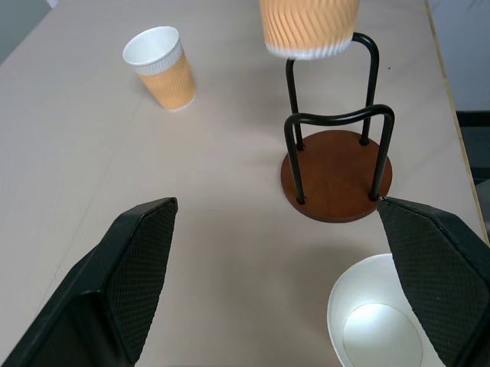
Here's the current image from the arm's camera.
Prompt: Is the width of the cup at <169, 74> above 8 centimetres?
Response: no

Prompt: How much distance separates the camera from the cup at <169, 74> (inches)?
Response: about 14.1 inches

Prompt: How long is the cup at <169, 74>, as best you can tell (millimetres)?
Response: about 99 millimetres

